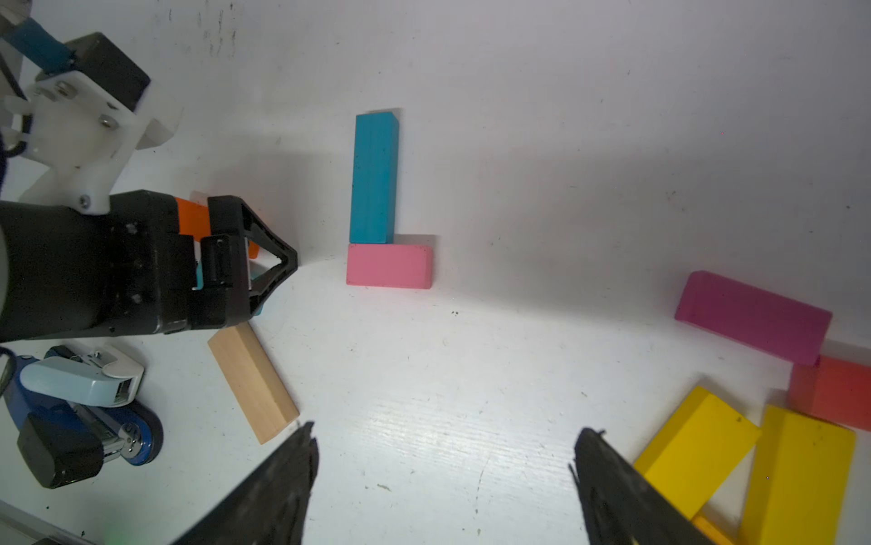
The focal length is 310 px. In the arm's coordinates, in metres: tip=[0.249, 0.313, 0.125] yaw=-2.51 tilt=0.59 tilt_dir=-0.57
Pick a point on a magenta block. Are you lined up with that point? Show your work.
Magenta block: at (754, 316)
Where the gripper would land: (482, 367)
Offset right in the image ≈ 0.146 m
Offset up in the image ≈ 0.035 m
Image right, in the arm's axes = (cos(yaw), sin(yaw)) = (cos(-2.51), sin(-2.51)) = (-0.807, -0.590)
Image up, in the arm's axes = (-sin(yaw), cos(yaw)) = (0.590, -0.807)
Move = offset right × image right + offset up × image up = 0.146 × (-0.807, -0.590) + 0.035 × (0.590, -0.807) = (-0.097, -0.114) m
Goal = tip + move = (0.249, 0.313) + (-0.097, -0.114) = (0.152, 0.199) m
Distance to move = √((-0.097)² + (-0.114)²) = 0.150 m
Lined up (within 0.02 m)? 0.150 ≥ 0.02, so no
